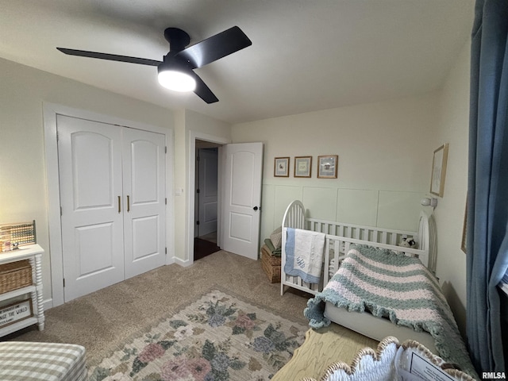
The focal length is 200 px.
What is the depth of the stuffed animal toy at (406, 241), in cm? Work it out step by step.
Endpoints: (399, 242), (416, 244)
Real size: about 17.6 cm
Size in pixels = sqrt((416 - 399)^2 + (244 - 242)^2) = 17 px
Depth = focal length * real size / size in pixels = 200 * 17.6 / 17 = 207.1 cm
